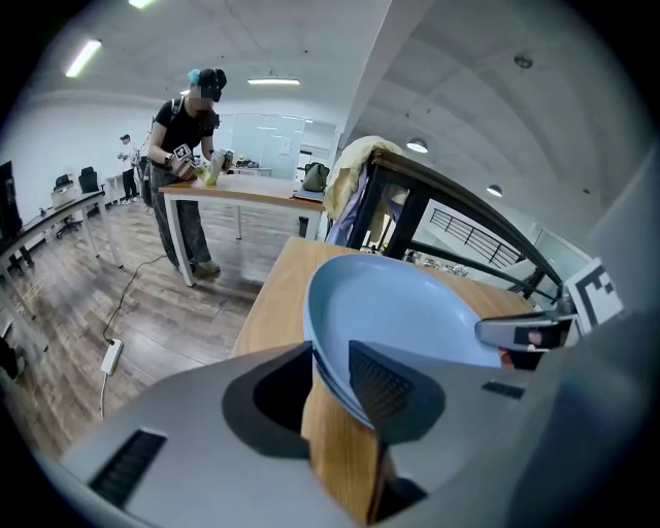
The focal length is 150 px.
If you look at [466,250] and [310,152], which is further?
[466,250]

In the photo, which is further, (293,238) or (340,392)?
(293,238)

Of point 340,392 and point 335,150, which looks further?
point 335,150

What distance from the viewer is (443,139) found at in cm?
306.8

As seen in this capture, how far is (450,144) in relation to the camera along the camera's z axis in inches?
123.41

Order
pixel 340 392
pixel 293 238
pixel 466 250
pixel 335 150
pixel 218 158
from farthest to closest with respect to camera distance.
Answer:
pixel 466 250 → pixel 335 150 → pixel 218 158 → pixel 293 238 → pixel 340 392

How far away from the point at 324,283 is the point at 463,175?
714.8cm

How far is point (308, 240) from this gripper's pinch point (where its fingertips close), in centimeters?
27.5

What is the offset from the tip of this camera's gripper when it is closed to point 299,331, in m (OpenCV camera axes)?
(-0.041, 0.019, 0.051)

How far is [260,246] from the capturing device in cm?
166.8

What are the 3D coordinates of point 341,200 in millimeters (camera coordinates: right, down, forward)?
(37, -203, 461)

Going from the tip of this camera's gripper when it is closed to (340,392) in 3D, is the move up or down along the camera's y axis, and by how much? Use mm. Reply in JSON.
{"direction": "down", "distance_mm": 42}

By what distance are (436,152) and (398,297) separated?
20.146 feet

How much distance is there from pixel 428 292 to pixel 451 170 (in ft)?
22.637

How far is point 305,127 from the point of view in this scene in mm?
3399

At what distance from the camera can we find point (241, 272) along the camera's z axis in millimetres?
1256

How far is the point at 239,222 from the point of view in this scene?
1593 millimetres

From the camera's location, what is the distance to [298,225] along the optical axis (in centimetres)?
244.3

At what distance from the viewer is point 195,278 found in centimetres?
103.6

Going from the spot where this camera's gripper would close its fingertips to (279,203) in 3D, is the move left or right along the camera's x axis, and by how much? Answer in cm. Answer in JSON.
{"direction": "left", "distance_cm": 23.9}

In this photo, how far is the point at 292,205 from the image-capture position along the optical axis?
0.675m

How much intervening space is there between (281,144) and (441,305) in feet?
15.957

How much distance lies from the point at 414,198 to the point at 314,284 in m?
0.418

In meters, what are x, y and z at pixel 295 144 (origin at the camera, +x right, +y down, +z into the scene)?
(-0.930, -3.245, 3.490)

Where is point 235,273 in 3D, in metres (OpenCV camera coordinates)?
(-0.821, 0.074, 1.224)

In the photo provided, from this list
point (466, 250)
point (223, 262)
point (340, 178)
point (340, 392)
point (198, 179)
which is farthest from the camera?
point (466, 250)

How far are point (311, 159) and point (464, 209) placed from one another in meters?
4.603
